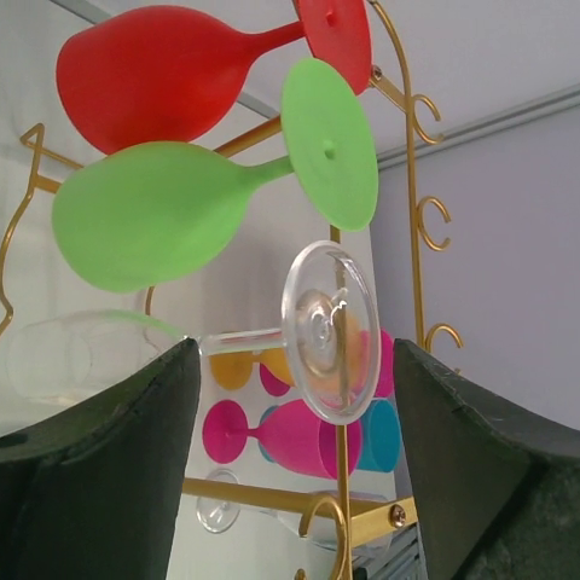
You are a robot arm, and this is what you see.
Which direction and how far sideways to align the fingertips with the gold rack at <364, 522>? Give it in cm. Use signs: + is right.

2.8

